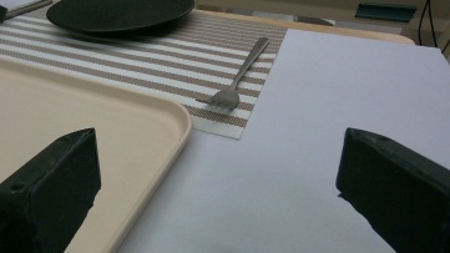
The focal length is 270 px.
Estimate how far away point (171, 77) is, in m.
0.272
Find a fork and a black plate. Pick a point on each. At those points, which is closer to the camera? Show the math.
Fork: at (226, 99), depth ~ 24.3 cm
Black plate: at (131, 8), depth ~ 41.7 cm
Depths: 24.3 < 41.7
Closer: fork
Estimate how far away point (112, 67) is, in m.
0.289
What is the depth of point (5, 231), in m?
0.058
